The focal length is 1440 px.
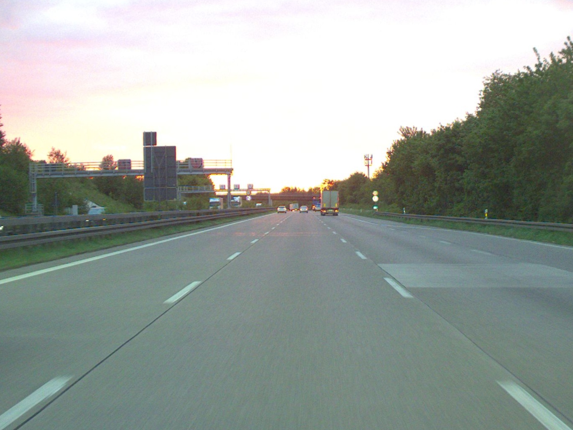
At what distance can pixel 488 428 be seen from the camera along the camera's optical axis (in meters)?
9.63

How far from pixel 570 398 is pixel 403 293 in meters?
12.6

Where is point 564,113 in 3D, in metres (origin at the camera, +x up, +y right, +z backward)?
(5.56, 15.30, -79.03)

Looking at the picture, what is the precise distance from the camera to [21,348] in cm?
1463

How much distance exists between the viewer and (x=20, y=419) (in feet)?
33.0

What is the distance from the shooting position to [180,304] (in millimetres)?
20943

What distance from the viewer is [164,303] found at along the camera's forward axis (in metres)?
21.0

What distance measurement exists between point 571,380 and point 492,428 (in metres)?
2.87

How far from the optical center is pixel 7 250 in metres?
34.8

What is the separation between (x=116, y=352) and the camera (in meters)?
14.5

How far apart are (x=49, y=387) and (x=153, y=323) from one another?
5793 millimetres

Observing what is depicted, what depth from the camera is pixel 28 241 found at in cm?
3598

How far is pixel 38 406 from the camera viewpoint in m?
10.6

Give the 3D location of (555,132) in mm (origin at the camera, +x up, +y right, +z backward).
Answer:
(4543, 14845, -79390)

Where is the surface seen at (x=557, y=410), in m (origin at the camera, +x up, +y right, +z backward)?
(-1.41, 1.97, -10.45)

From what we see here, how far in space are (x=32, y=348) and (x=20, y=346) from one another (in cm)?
32
